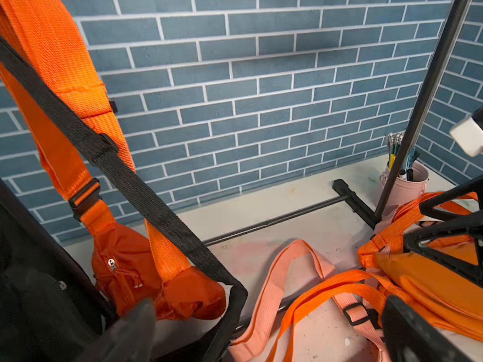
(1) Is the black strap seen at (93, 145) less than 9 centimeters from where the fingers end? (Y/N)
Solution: N
